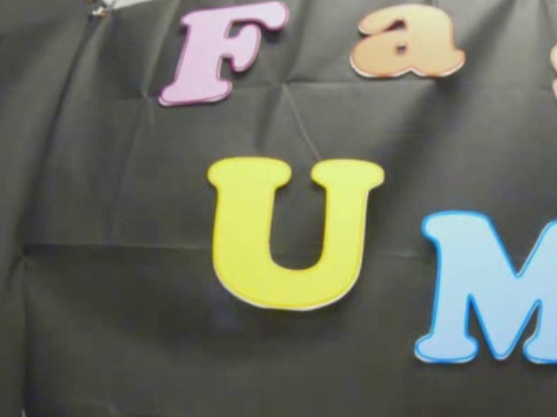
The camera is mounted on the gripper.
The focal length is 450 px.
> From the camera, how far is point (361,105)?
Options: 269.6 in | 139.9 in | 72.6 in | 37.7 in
37.7 in
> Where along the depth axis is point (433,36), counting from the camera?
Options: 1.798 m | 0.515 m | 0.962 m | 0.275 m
0.962 m
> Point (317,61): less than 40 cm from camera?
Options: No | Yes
No
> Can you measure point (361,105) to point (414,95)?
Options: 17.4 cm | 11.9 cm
11.9 cm
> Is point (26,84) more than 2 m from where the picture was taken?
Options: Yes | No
No
